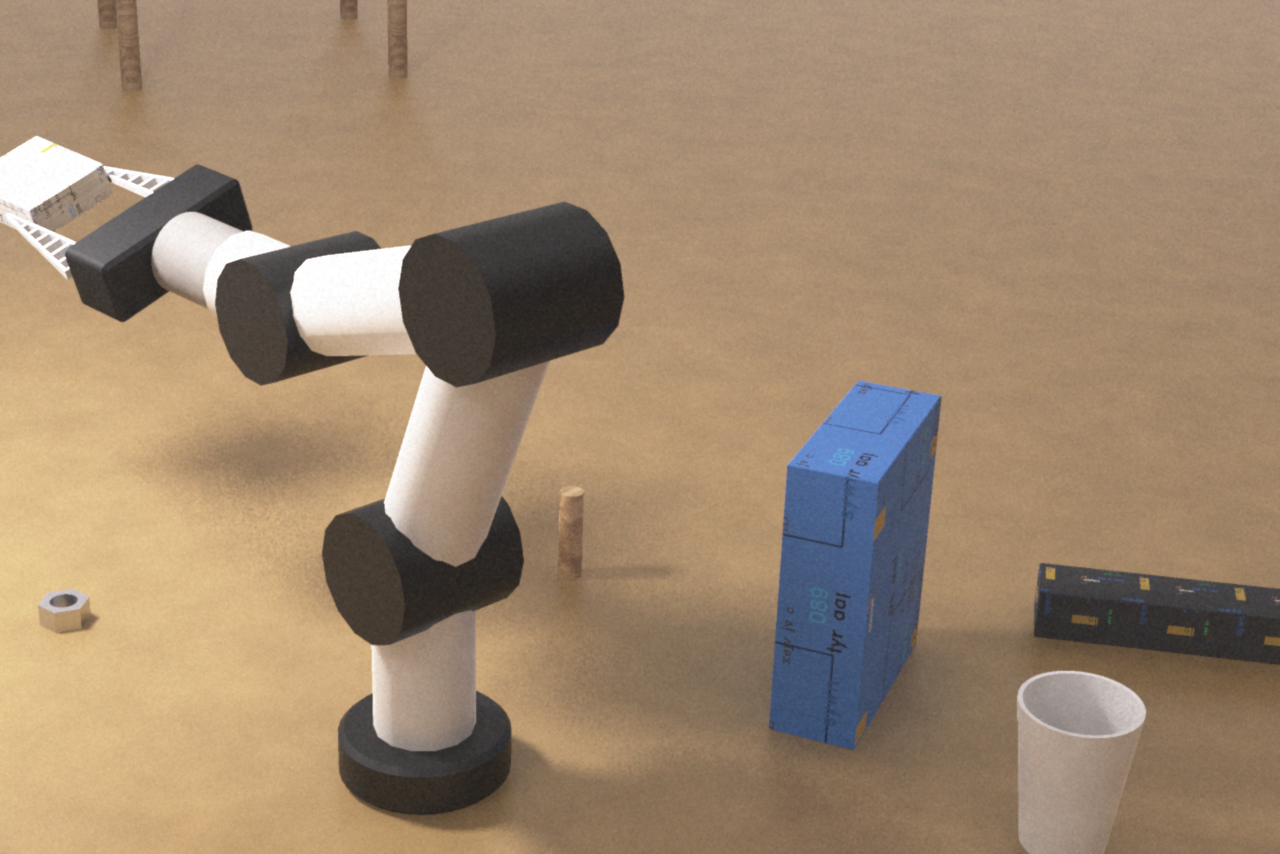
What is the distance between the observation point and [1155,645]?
1.526m

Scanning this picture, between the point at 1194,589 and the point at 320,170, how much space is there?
1.377 metres

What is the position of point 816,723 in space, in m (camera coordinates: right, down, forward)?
(0.120, 0.202, 1.393)

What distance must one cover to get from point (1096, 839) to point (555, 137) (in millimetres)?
1636

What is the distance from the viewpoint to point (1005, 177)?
2626mm

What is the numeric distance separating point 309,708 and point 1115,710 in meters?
0.545

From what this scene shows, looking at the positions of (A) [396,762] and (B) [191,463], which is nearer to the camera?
(A) [396,762]

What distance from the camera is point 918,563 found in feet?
4.839

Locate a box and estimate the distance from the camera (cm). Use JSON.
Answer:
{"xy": [852, 562], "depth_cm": 133.6}

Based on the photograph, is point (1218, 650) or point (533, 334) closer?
point (533, 334)

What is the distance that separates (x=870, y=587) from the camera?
134.2cm

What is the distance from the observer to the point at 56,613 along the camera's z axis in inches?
58.70

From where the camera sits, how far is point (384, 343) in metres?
1.245

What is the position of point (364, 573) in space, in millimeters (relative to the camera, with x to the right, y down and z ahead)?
(-169, 90, 1255)

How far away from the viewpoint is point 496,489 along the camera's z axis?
1.222 meters

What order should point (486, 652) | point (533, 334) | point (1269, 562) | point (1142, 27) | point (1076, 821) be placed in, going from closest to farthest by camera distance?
point (533, 334) → point (1076, 821) → point (486, 652) → point (1269, 562) → point (1142, 27)

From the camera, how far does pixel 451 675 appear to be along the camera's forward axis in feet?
4.244

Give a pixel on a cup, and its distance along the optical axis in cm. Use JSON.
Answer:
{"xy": [1073, 765], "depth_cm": 123.8}

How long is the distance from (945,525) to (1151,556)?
0.169 meters
